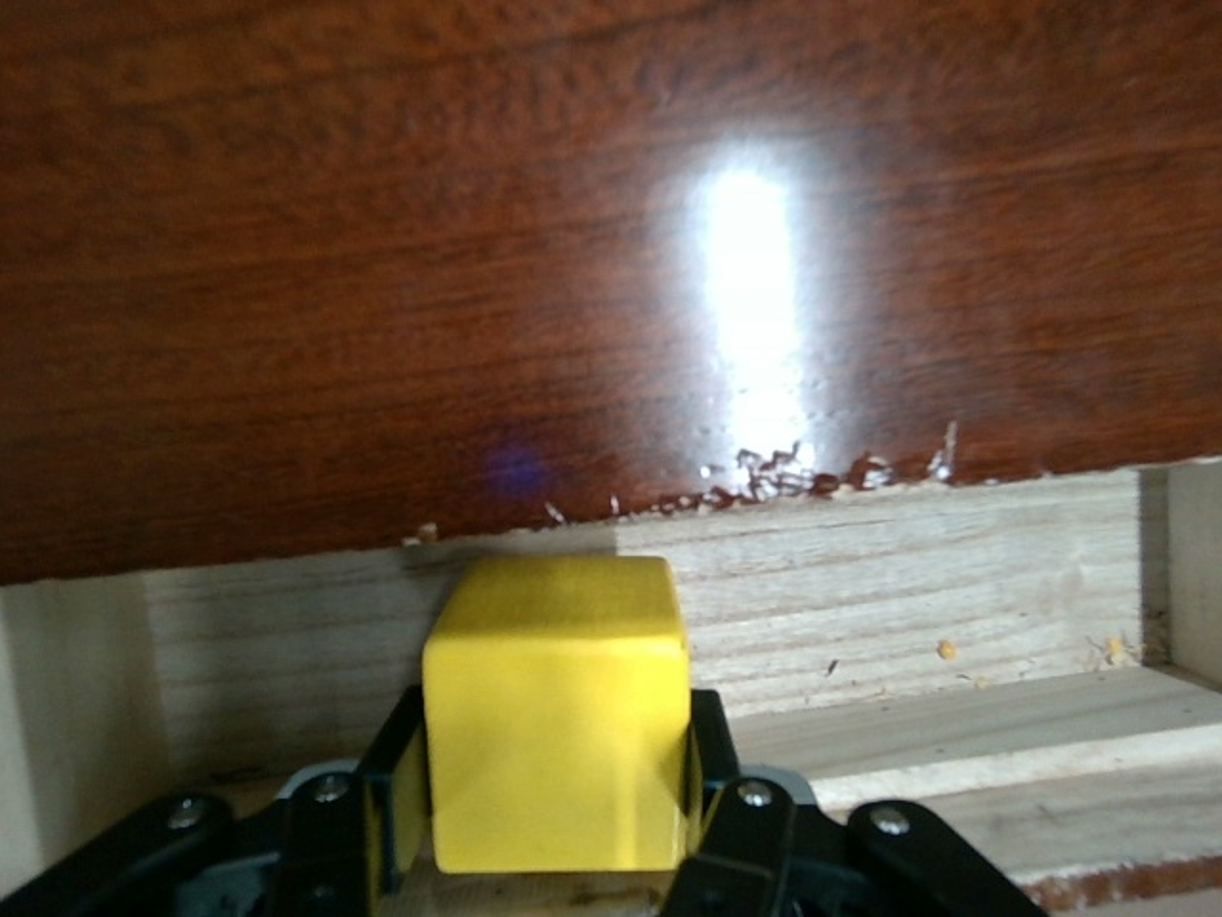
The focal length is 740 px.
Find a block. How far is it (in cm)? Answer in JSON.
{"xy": [556, 709], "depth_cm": 13.7}
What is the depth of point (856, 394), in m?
0.127
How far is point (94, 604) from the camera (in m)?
0.182
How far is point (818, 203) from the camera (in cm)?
12.5
